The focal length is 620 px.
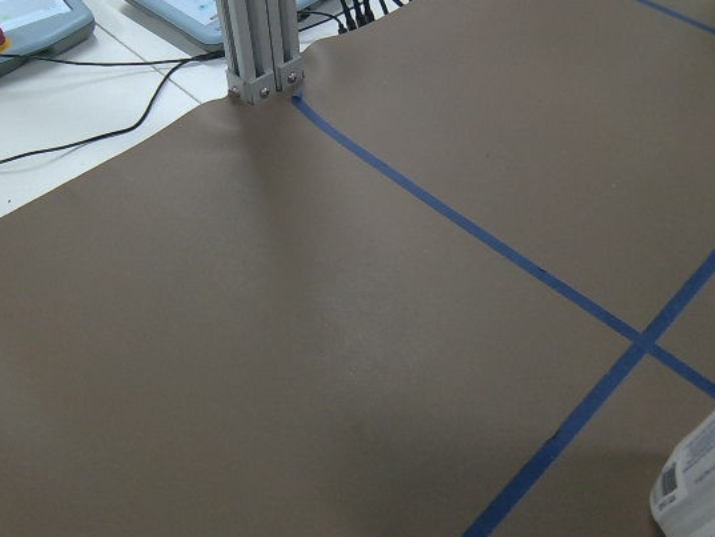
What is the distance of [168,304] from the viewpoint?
42.5 cm

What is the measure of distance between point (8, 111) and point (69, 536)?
570 mm

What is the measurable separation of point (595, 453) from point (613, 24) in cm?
48.2

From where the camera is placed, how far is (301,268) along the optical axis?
0.446m

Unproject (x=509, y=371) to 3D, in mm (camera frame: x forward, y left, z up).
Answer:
(395, -97, -66)

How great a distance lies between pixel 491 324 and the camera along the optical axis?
417 millimetres

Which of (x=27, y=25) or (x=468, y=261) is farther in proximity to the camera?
(x=27, y=25)

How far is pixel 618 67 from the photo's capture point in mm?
601

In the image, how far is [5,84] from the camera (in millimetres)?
755

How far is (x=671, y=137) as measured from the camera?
0.536m

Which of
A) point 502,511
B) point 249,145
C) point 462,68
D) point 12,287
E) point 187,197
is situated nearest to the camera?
point 502,511

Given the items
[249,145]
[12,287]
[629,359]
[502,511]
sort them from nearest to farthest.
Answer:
[502,511] → [629,359] → [12,287] → [249,145]

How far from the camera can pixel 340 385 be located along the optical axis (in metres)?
0.388

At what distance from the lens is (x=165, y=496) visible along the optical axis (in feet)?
1.131

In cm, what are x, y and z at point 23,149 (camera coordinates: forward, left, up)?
(68.2, 36.9, 13.1)

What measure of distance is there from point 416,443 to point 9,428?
24.3 centimetres

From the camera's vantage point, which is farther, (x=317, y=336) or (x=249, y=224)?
(x=249, y=224)

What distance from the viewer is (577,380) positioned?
39.0 cm

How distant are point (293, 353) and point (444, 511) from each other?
13.4 centimetres

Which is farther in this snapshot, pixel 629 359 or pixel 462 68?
pixel 462 68

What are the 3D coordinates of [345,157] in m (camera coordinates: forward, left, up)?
(0.518, 0.010, 0.093)

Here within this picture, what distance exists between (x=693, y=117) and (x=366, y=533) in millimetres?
462

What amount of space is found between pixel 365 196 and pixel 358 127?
0.277ft
